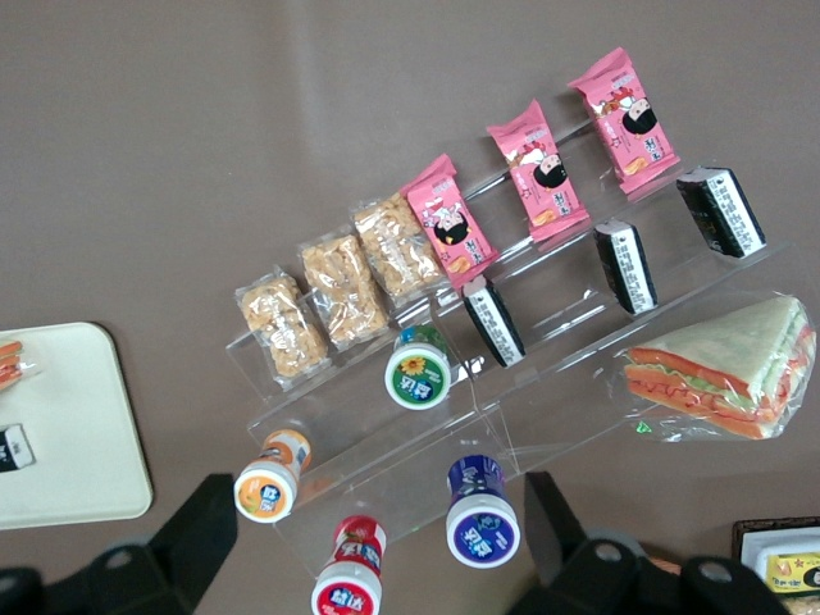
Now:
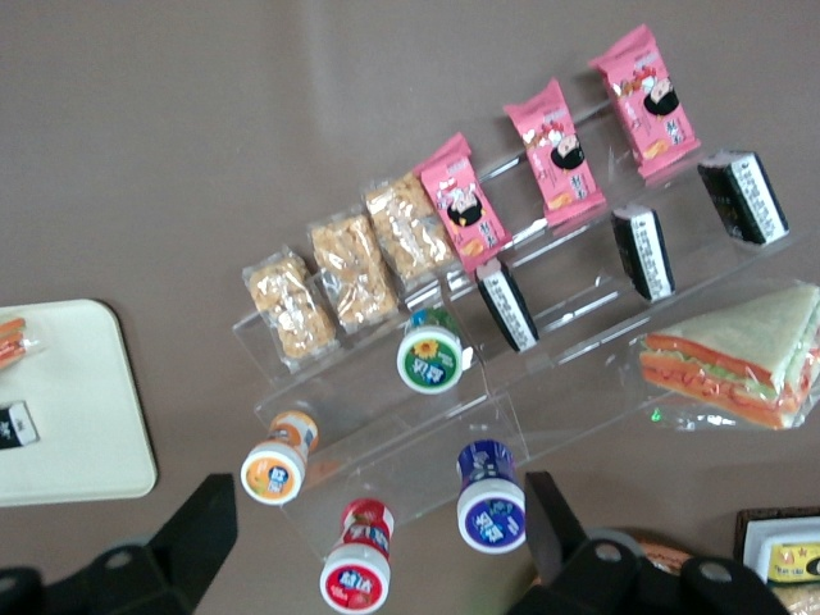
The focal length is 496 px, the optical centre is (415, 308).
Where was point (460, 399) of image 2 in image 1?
[451, 414]
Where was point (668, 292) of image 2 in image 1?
[650, 306]
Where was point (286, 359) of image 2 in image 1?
[279, 377]
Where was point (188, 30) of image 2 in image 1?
[181, 59]
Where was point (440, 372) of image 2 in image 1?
[427, 388]
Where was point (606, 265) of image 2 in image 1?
[592, 280]
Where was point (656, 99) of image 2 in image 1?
[634, 118]
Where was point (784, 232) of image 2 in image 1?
[762, 245]
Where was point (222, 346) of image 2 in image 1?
[216, 366]
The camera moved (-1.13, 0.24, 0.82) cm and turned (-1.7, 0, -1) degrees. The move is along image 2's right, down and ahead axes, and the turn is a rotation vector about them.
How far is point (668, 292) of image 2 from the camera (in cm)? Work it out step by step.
Match in image 1: (650, 306)
Lens distortion: small
Without the rotation = (650, 306) rotated by (1.7, 0, 1) degrees = (650, 295)
Disparity in x = 650 - 668 = -18 px
Pixels from centre = 650 - 415 = 235 px
Depth = (focal length * move right - pixels from centre * move ahead) / disparity = (496 * (-1.13) - 235 * 0.82) / (-18) = (-560.48 - 192.7) / (-18) = -753.18 / (-18) = 41.8 cm
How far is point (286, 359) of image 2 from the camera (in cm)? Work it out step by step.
Match in image 1: (279, 377)
Lens distortion: small
Without the rotation = (279, 377) rotated by (1.7, 0, 1) degrees = (278, 360)
Disparity in x = 278 - 286 = -8 px, too small to triangulate
Estimated depth ~ 54.4 cm
